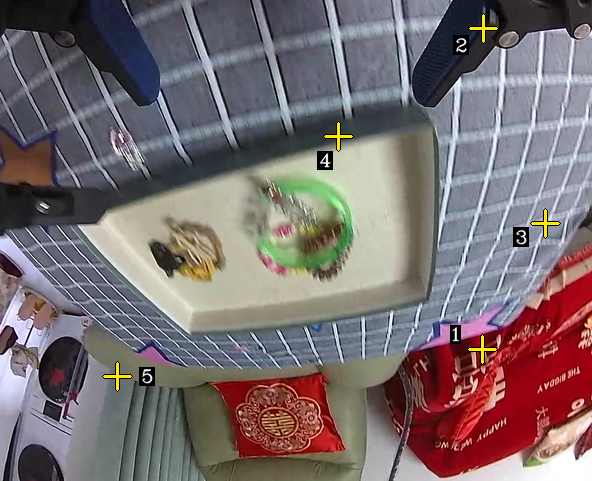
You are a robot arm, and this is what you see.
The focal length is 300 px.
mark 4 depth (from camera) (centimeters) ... 16.5
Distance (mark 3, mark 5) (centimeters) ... 134.9
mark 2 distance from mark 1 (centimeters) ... 95.8
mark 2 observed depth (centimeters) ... 5.3
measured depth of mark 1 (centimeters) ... 75.7
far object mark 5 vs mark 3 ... mark 5
